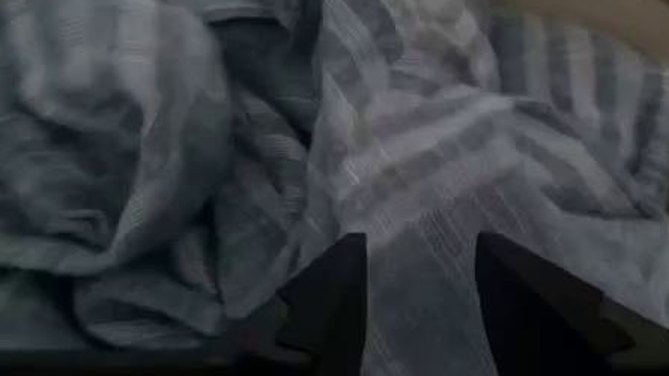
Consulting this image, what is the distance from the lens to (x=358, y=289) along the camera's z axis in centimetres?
8.6

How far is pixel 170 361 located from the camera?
37 millimetres

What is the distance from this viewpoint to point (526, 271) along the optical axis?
81 millimetres

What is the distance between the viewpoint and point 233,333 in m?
0.065

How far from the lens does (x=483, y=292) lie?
0.320 ft

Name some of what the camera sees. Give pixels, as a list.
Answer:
- blue striped shirt (417,248)

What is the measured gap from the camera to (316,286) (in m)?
0.078

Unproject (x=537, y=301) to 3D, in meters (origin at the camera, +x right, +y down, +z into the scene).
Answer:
(0.031, 0.017, 0.073)

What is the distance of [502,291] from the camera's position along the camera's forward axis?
8.7 centimetres

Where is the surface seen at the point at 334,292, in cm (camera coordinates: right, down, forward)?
(0.0, 1.6, 7.6)

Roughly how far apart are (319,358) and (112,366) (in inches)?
1.10

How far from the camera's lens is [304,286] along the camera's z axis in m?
0.078

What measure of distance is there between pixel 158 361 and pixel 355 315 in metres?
0.051
